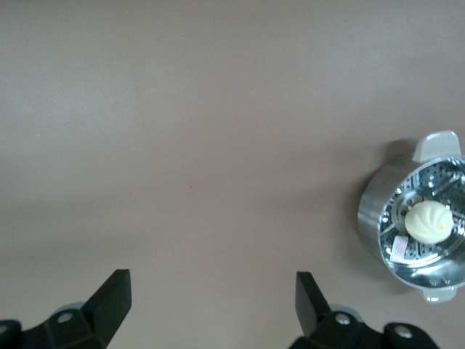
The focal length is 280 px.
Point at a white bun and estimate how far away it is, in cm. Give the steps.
Pixel: (427, 220)
Opposite edges: (428, 201), (428, 243)
Size in the image = 243 - 201 = 42 px
Actual size ≈ 7.9 cm
Distance = focal length × actual size / size in the image = 280 × 7.9 / 42 = 52.7 cm
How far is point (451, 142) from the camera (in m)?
0.453
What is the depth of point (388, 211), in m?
0.545
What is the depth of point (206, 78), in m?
0.476
